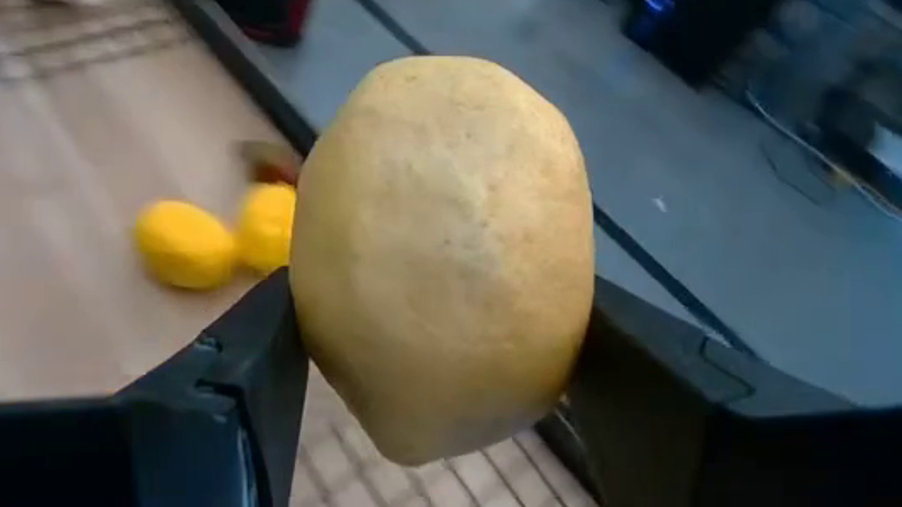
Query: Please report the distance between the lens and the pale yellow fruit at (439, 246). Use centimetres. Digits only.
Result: 7.7
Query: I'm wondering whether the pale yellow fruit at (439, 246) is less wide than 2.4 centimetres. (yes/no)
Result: No
